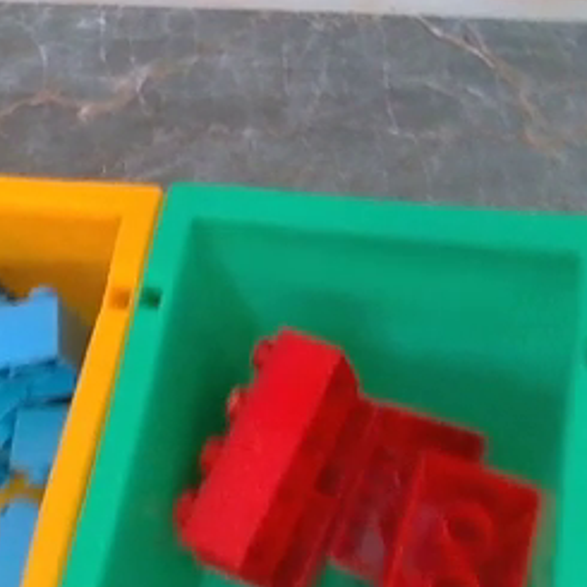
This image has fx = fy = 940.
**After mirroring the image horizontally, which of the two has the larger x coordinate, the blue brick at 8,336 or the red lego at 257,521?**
the blue brick

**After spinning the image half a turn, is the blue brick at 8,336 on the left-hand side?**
no

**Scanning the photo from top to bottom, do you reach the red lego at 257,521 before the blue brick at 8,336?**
no

